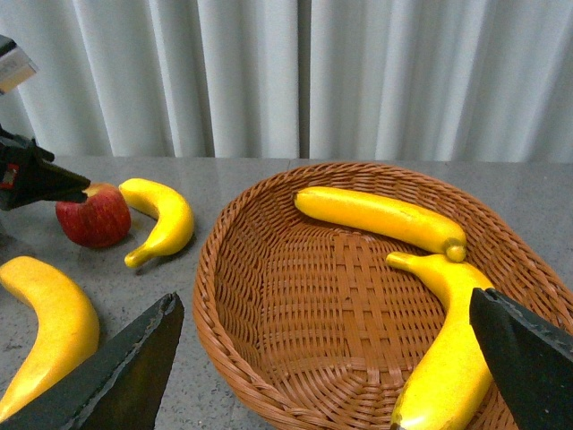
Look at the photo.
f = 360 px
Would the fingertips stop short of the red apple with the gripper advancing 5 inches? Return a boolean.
true
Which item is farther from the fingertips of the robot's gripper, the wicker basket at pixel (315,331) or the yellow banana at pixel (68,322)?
yellow banana
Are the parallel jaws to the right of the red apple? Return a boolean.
true
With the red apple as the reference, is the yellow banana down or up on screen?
down
